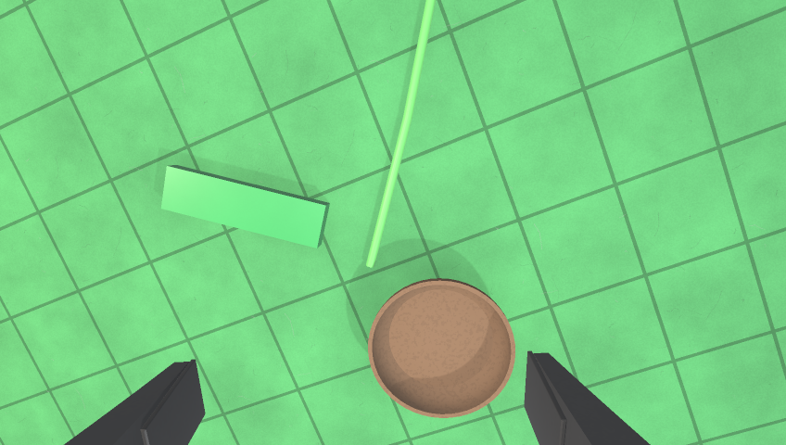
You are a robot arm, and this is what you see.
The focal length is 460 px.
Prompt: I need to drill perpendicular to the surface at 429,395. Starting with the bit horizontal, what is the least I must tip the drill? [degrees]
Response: about 40°

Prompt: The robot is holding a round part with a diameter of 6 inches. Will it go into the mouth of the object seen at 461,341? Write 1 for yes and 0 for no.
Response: 0

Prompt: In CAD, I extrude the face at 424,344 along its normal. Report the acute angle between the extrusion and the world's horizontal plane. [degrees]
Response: about 90°

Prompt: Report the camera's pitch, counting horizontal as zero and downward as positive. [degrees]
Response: about 78°

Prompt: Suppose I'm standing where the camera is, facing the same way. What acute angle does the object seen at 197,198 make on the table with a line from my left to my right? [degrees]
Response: about 13°

